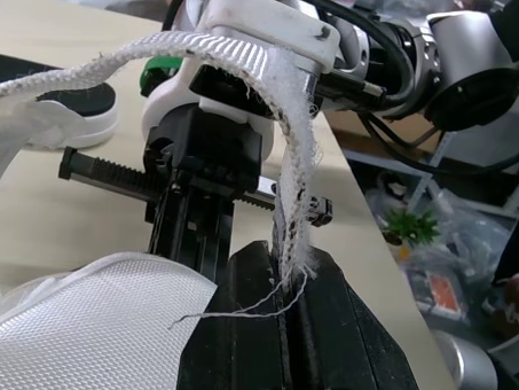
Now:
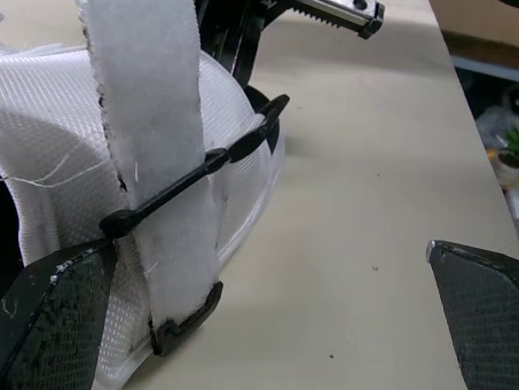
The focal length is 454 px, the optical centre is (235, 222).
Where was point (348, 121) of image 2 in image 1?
hidden
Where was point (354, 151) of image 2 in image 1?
hidden
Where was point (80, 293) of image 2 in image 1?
on the gripper
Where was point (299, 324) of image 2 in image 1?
out of view
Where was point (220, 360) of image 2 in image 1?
out of view
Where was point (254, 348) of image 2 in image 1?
out of view
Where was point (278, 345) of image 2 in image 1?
out of view
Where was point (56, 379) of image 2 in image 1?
on the gripper
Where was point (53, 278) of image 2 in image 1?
on the gripper
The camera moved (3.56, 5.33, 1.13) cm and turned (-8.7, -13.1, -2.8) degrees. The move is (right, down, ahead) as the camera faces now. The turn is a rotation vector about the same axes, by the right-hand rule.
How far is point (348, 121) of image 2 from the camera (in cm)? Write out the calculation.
In image 1: hidden, so can't triangulate
Estimated depth ≈ 23.0 cm
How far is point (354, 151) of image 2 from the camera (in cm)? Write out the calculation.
In image 1: hidden, so can't triangulate
Estimated depth ≈ 21.2 cm
